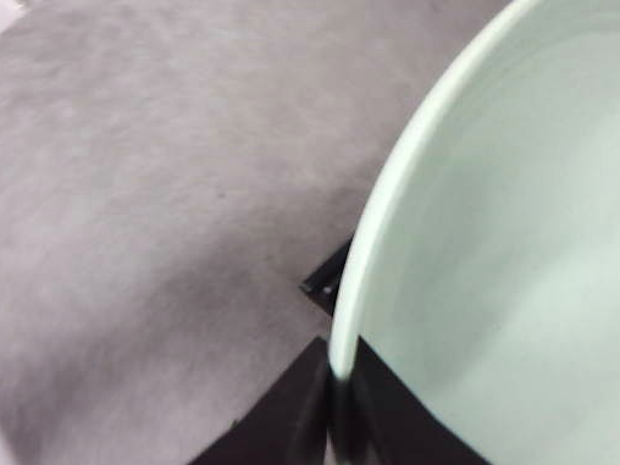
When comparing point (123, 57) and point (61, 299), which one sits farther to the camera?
point (123, 57)

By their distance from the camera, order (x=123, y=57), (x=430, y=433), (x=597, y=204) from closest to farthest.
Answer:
(x=430, y=433)
(x=597, y=204)
(x=123, y=57)

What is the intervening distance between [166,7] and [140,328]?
31.4 centimetres

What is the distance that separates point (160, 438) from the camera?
40.9 cm

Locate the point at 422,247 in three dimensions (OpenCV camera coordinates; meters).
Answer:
(0.030, 0.004, 0.147)

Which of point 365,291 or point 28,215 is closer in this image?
point 365,291

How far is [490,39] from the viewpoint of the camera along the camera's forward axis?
116mm

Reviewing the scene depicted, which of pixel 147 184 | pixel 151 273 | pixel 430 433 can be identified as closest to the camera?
pixel 430 433

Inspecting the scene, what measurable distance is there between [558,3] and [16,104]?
0.561 m

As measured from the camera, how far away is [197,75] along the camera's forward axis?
0.508 m

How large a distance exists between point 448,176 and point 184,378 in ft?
1.079

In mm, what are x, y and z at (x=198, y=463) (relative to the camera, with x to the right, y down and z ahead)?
(-15, 31, 76)

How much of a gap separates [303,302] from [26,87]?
1.227 ft

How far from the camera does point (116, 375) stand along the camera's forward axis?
1.429ft

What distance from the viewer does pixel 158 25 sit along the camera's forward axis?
1.776 ft

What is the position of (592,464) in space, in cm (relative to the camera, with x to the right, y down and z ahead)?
(10.2, 8.4, 19.6)

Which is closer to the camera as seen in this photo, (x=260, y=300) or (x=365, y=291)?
(x=365, y=291)

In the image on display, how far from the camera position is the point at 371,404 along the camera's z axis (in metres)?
0.089

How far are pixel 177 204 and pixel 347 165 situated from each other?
0.486ft

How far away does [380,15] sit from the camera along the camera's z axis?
469mm

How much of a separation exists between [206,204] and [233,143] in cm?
5.8

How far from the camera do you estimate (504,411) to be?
0.599 feet

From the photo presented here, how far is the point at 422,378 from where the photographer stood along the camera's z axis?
0.159m
